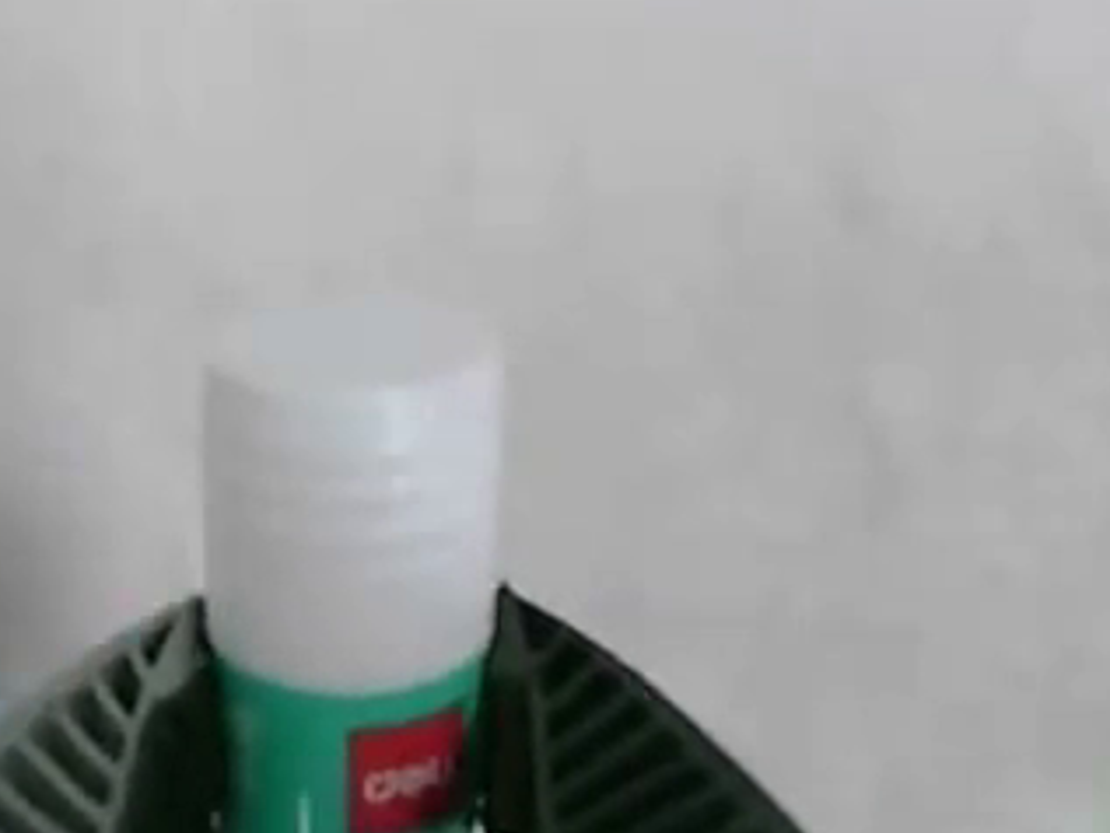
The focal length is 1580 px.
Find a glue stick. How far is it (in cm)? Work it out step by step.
Position in the image: (351, 414)
Edge pixels: (232, 754), (467, 754)
Span in the image = 467 - 232 = 235 px
Actual span ≈ 1.8 cm
Depth = focal length · actual span / span in the image = 1580 · 1.8 / 235 = 12.1 cm
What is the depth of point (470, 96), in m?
0.193
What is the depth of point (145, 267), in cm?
19.7
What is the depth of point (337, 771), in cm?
11.8
